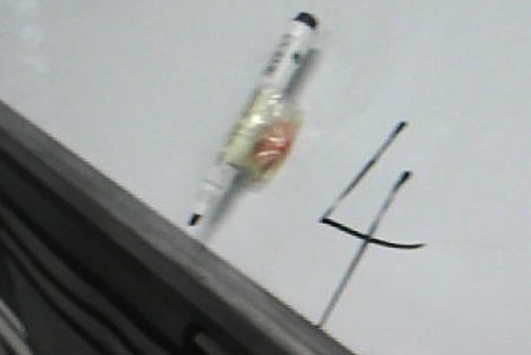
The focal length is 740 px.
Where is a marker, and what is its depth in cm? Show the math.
Location: (258, 144)
Edges: (239, 114), (291, 142)
Size in the image = √((291 - 239)² + (142 - 114)²) = 59 px
True size ≈ 3.2 cm
Distance = focal length · true size / size in the image = 740 · 3.2 / 59 = 40.1 cm
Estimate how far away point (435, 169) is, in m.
0.350
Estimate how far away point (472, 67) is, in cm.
35.6
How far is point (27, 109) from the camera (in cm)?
56.6
